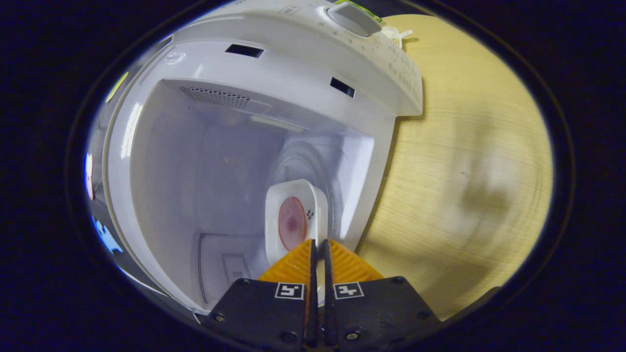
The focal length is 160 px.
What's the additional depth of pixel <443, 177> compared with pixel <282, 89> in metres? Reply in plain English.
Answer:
Pixel <443, 177> is farther from the camera than pixel <282, 89> by 0.031 m.
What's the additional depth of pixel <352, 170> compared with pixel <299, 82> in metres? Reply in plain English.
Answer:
Pixel <352, 170> is farther from the camera than pixel <299, 82> by 0.073 m.
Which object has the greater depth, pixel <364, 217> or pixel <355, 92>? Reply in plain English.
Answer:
Ranking pixel <364, 217> and pixel <355, 92> by depth, the farther comes out as pixel <364, 217>.
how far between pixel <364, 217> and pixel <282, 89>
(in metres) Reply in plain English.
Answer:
The 3D distance between pixel <364, 217> and pixel <282, 89> comes to 0.156 m.
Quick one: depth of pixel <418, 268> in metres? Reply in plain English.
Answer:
The depth of pixel <418, 268> is 0.112 m.
